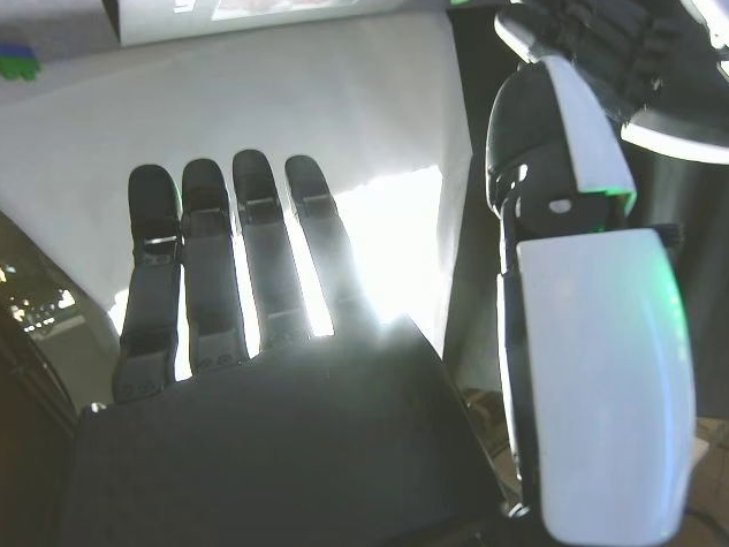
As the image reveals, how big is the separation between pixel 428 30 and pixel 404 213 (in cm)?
33.4

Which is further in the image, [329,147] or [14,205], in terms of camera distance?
[329,147]

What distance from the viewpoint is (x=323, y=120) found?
1.944 ft

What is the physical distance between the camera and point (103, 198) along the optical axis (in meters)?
0.45

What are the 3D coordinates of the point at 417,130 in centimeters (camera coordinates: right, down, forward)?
(9.9, -26.7, 69.8)

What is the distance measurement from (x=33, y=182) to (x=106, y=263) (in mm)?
117

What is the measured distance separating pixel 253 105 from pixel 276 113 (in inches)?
1.38

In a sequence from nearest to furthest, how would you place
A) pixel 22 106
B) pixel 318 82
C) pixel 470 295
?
pixel 22 106 → pixel 318 82 → pixel 470 295

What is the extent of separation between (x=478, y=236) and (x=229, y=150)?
1.977 ft

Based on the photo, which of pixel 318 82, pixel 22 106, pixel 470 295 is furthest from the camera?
pixel 470 295

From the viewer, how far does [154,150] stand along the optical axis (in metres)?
0.47

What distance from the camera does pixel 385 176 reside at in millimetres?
684

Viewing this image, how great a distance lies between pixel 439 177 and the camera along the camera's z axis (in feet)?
2.51

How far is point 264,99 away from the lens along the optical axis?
53.6cm

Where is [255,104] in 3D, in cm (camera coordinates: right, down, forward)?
(-15.6, -24.1, 53.1)

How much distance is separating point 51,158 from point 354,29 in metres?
0.47

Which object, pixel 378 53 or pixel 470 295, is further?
pixel 470 295

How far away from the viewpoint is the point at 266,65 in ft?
1.74

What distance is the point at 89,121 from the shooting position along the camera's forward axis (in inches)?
16.74

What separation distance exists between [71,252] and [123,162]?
128 mm

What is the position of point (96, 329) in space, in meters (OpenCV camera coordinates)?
(-0.356, 0.074, 0.475)

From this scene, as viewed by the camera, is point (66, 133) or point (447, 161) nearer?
point (66, 133)

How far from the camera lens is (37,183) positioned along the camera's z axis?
0.41 meters
